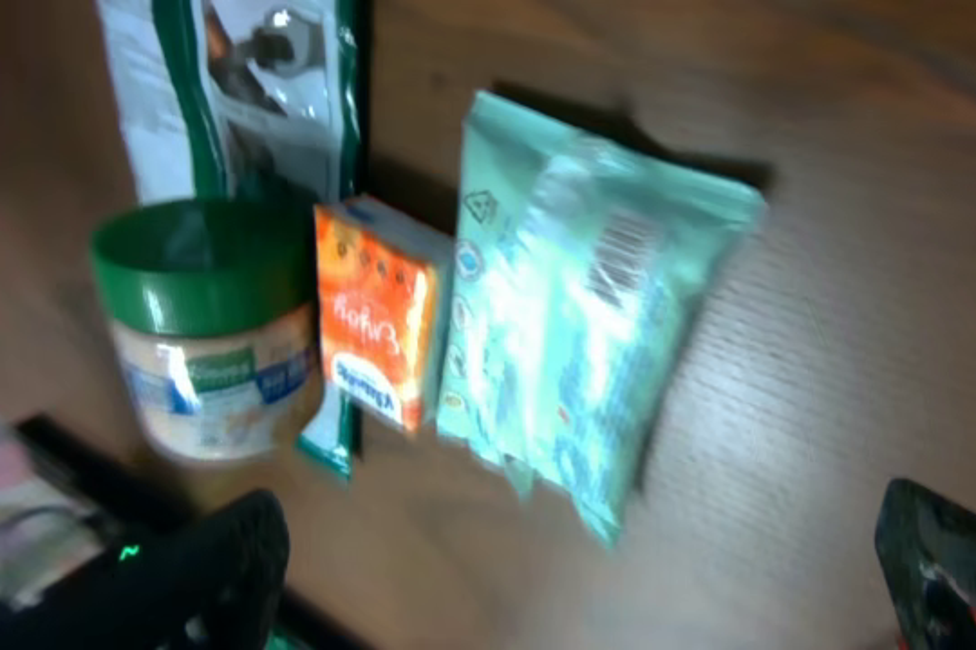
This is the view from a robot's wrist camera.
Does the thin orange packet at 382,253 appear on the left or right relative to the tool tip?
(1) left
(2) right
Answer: (1) left
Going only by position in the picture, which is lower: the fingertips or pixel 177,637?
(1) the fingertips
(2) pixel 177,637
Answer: (2) pixel 177,637
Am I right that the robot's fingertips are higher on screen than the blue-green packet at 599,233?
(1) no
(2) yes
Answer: (1) no
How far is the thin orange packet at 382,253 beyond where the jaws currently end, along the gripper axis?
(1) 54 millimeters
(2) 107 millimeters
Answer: (2) 107 millimeters
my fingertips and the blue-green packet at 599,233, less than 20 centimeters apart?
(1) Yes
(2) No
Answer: (1) Yes
